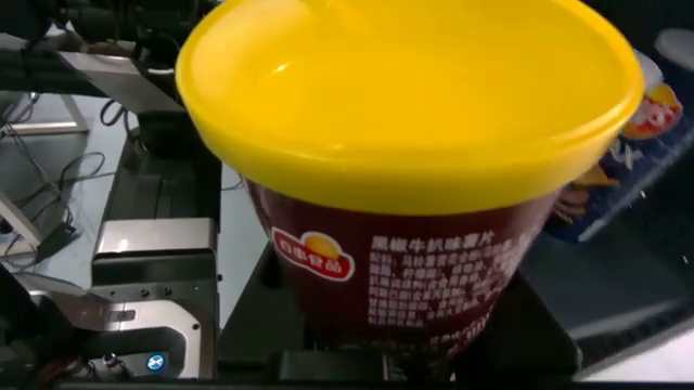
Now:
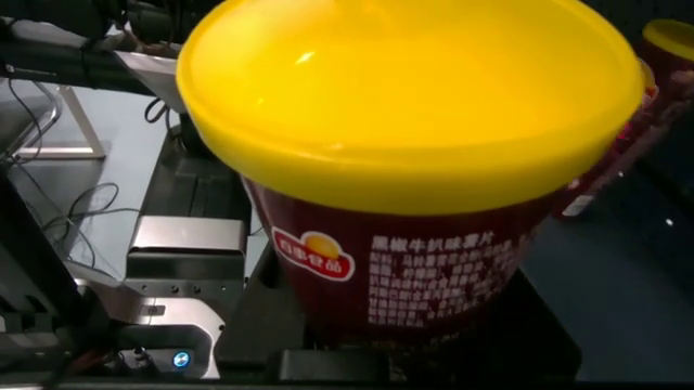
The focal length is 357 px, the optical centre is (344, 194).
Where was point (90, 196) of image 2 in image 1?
[78, 164]
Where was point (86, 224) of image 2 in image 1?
[76, 188]
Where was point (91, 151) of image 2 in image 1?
[75, 125]
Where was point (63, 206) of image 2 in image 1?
[53, 173]
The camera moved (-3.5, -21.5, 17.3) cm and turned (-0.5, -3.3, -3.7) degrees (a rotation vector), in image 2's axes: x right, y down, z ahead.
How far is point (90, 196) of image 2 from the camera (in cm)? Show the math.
Match in image 1: (78, 164)
Lens distortion: small
Without the rotation = (78, 164) rotated by (0.5, 3.3, 3.7) degrees = (111, 146)
Disparity in y = 146 - 196 = -50 px
Pixels from centre = 146 - 194 = -48 px
Depth = (focal length · move down - pixels from centre · move ahead) / disparity = (357 · (-21.5) - (-48) · 17.3) / (-50) = (-7675.5 - (-830.4)) / (-50) = -6845.1 / (-50) = 136.9 cm
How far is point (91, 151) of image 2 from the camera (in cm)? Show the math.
Match in image 1: (75, 125)
Lens distortion: small
Without the rotation = (75, 125) rotated by (0.5, 3.3, 3.7) degrees = (110, 109)
Disparity in y = 109 - 151 = -42 px
Pixels from centre = 109 - 194 = -85 px
Depth = (focal length · move down - pixels from centre · move ahead) / disparity = (357 · (-21.5) - (-85) · 17.3) / (-42) = (-7675.5 - (-1470.5)) / (-42) = -6205 / (-42) = 147.7 cm
